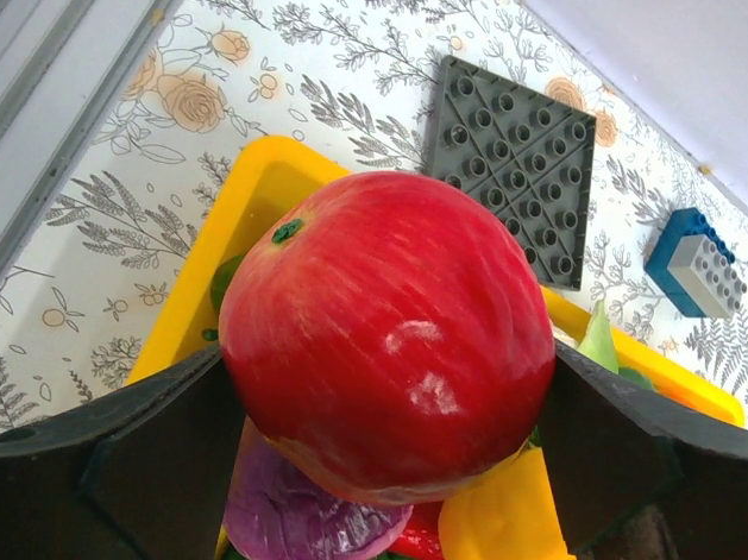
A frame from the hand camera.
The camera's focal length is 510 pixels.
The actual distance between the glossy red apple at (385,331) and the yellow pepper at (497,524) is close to 11.0 cm.
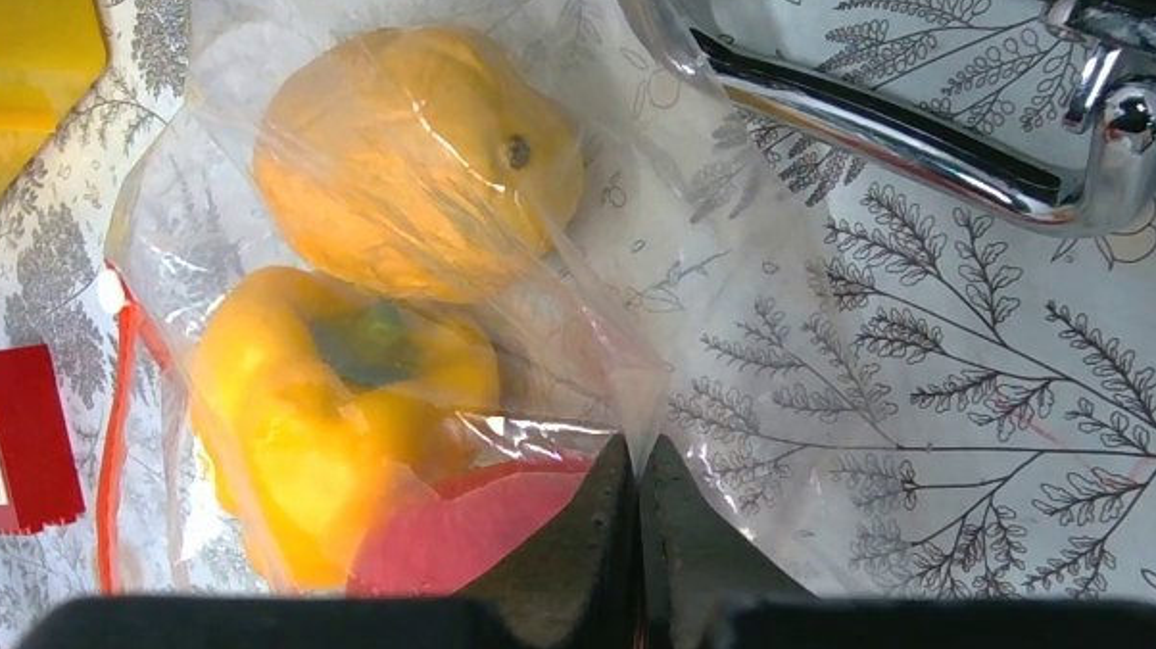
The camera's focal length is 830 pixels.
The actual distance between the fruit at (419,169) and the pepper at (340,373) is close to 5.1 cm.
